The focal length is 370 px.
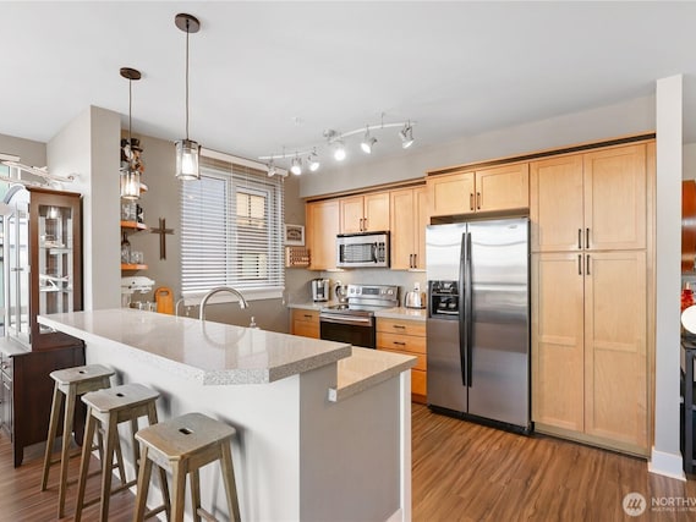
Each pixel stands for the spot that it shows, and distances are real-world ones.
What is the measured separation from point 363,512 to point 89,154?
121 inches

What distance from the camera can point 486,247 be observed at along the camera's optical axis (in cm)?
326

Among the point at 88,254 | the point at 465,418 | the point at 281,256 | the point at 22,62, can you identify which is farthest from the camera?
the point at 281,256

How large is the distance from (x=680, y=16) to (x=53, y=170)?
4.76 metres

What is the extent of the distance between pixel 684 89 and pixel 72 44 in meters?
4.04

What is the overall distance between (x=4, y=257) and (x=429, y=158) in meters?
4.19

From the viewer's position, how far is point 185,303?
3805mm

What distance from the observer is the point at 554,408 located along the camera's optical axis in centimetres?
305

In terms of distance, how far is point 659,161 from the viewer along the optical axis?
255cm

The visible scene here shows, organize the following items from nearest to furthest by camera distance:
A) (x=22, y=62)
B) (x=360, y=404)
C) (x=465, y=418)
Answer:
(x=360, y=404)
(x=22, y=62)
(x=465, y=418)

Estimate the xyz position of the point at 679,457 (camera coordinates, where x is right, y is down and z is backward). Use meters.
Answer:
(2.19, 1.30, -2.51)

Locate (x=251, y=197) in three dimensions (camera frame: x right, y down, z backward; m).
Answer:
(-1.18, -0.78, -4.56)

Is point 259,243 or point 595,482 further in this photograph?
point 259,243

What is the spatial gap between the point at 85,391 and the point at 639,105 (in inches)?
172

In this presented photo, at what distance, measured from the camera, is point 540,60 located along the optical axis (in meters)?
2.34

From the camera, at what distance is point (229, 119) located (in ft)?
10.5

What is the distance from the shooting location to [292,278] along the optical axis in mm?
5058

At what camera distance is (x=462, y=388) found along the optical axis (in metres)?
3.41

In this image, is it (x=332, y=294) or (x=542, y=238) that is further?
(x=332, y=294)

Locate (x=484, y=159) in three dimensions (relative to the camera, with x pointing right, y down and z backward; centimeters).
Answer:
(133, -99, -365)

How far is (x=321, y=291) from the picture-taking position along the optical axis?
5.20 metres

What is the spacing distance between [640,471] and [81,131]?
4.85 m

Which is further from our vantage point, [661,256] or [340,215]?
[340,215]
